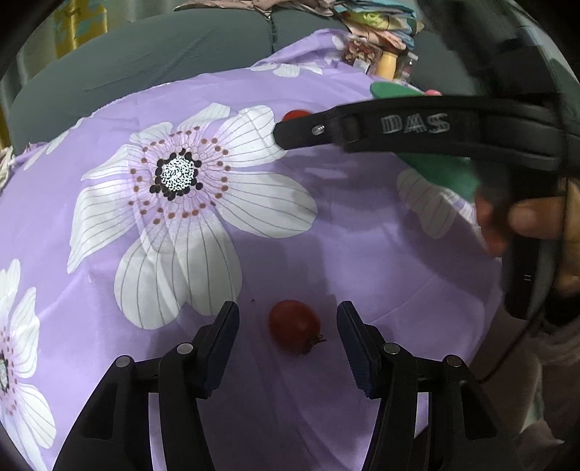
**Question:** Planning a pinch grasp on the dark red fruit at column 294, row 326: how wide is it?
**Answer:** It measures about 2.8 centimetres.

